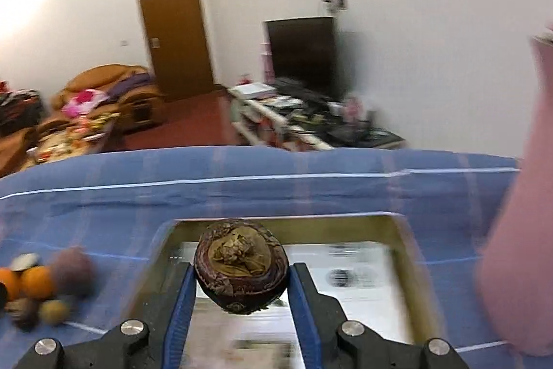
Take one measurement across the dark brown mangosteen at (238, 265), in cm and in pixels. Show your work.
True size: about 3.6 cm
Endpoints: (209, 297), (271, 232)
Size in pixels = sqrt((271 - 209)^2 + (297 - 232)^2) = 90 px
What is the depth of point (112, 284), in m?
0.262
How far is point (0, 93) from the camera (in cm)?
290.2
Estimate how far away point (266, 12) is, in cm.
212.5
